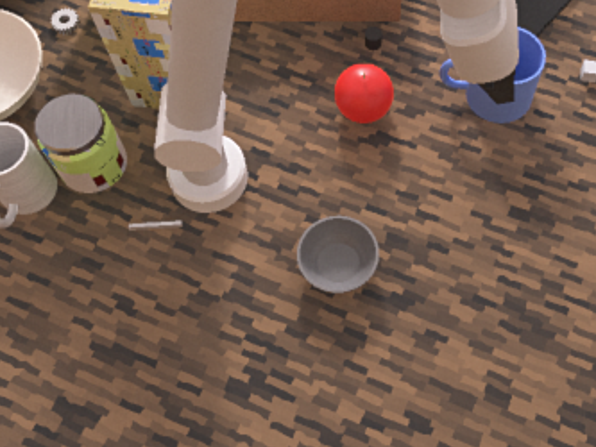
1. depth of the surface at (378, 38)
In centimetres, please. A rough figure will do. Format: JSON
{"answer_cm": 102}
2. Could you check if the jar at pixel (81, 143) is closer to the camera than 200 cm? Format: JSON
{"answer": true}
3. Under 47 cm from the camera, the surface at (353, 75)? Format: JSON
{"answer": false}
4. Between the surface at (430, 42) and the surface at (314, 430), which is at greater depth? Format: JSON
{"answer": "surface at (430, 42)"}
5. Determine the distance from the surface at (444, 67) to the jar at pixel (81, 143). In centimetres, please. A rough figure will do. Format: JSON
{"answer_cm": 42}
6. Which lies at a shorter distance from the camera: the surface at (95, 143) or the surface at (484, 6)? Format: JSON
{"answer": "surface at (484, 6)"}
